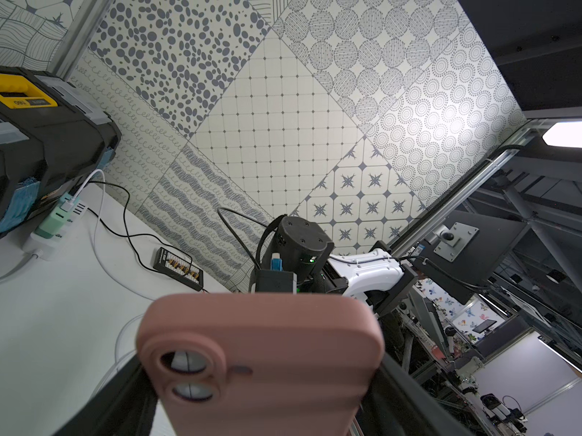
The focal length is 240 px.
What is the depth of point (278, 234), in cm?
28.1
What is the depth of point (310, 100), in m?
0.661
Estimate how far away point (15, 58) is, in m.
0.530
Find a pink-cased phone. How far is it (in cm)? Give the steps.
Pixel: (258, 364)
Endpoints: (142, 364), (379, 364)
Span in pixels = 379 - 142 = 237 px
True span ~ 6.9 cm
Depth = focal length * true span / span in pixels = 240 * 6.9 / 237 = 7.0 cm
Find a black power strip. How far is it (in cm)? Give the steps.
Pixel: (170, 264)
Endpoints: (156, 256), (203, 282)
Span in pixels = sqrt((203 - 156)**2 + (282 - 256)**2) = 54 px
True span ~ 14.2 cm
Depth = focal length * true span / span in pixels = 240 * 14.2 / 54 = 63.1 cm
